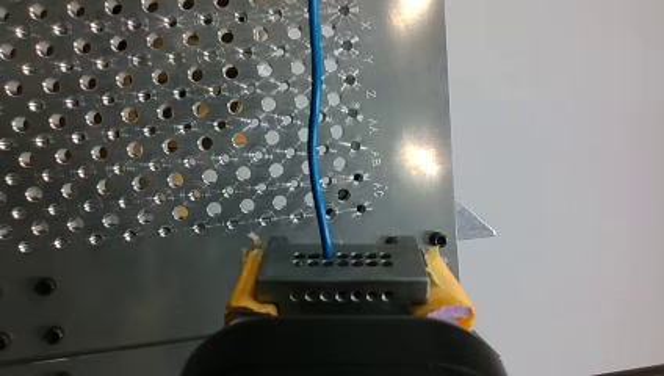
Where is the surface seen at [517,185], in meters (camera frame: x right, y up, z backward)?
(0.129, 0.011, -0.332)

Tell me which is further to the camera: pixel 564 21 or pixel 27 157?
pixel 564 21

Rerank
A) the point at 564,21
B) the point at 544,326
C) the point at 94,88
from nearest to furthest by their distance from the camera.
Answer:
the point at 94,88 → the point at 564,21 → the point at 544,326

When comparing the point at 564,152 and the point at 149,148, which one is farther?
the point at 564,152

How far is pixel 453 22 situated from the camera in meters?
0.30

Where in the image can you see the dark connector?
(342, 270)

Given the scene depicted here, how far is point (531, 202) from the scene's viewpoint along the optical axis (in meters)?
0.34

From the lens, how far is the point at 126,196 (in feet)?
0.92

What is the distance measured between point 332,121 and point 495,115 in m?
0.12

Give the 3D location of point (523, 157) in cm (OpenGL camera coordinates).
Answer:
(13.2, 3.0, -32.9)

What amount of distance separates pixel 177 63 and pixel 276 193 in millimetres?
94

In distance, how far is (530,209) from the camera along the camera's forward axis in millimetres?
337

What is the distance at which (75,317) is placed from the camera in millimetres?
286

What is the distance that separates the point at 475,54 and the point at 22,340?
333 millimetres

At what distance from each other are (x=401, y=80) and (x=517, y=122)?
92 millimetres

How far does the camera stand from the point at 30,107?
0.27 m

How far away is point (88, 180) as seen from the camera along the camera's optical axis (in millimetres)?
276

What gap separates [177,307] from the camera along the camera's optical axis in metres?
0.29
